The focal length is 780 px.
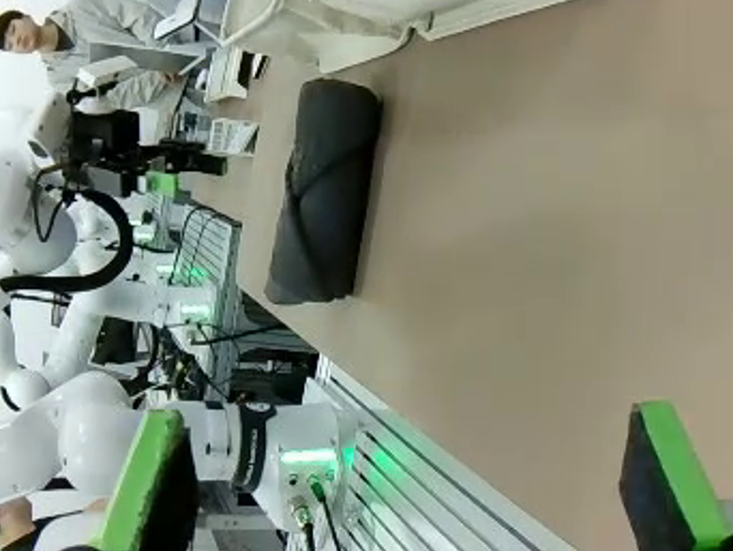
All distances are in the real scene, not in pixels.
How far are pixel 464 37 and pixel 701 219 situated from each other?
314 mm

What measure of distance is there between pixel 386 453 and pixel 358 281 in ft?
1.06

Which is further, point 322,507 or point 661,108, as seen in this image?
point 322,507

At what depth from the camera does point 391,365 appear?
25.60 inches

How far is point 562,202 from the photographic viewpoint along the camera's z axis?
45.3 cm

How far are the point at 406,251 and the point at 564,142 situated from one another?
221mm

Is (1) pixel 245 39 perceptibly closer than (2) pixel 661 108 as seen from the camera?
No

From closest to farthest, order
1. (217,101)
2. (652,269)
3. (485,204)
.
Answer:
(652,269)
(485,204)
(217,101)

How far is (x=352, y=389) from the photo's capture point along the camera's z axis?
1.09 metres

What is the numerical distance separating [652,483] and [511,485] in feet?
1.20

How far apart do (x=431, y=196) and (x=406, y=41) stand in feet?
0.59

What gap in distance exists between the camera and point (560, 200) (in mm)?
456

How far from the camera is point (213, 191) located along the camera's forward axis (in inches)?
100.04

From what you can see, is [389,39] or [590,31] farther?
[389,39]

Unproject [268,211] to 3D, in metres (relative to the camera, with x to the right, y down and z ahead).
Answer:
(-0.137, -0.089, 1.077)

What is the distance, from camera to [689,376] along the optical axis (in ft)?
1.12

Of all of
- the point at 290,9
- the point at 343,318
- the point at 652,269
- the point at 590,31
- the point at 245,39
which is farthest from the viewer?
the point at 245,39

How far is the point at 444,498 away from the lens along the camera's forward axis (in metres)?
0.82

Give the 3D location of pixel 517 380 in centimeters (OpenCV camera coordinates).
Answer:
(9.4, 6.6, 47.5)

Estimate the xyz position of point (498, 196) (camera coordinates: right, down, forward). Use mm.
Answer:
(90, -54, 523)

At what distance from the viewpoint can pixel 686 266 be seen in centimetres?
35.3

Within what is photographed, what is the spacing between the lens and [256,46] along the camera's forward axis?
877mm

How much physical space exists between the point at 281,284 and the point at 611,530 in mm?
432
